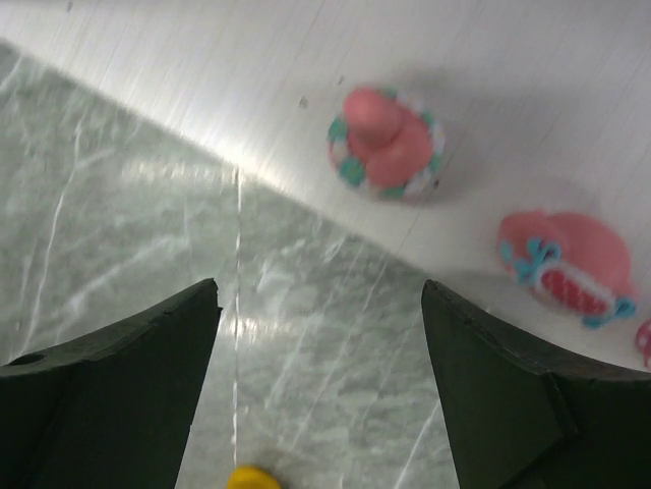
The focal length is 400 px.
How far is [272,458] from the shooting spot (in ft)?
0.93

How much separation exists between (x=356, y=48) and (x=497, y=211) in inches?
4.08

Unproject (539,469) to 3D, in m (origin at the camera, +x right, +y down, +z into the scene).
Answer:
(0.036, 0.039, 0.068)

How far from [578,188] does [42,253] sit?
330 millimetres

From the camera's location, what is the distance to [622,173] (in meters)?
0.19

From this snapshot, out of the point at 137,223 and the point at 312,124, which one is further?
the point at 137,223

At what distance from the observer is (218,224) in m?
0.27

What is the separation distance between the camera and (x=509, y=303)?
19.9 centimetres

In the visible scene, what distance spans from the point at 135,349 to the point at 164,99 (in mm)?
146

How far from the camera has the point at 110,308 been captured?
27.4 cm

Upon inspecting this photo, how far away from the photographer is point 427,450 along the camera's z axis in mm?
277

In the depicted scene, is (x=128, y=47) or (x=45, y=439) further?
(x=128, y=47)

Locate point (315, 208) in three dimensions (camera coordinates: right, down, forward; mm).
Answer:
(-8, -17, 197)

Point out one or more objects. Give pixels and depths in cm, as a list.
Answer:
- blue bow [536,259]: 14.6 cm

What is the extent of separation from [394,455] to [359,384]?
0.06 meters

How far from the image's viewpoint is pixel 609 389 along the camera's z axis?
0.05 meters

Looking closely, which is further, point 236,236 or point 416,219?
point 236,236

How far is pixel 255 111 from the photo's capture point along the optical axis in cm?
19.3
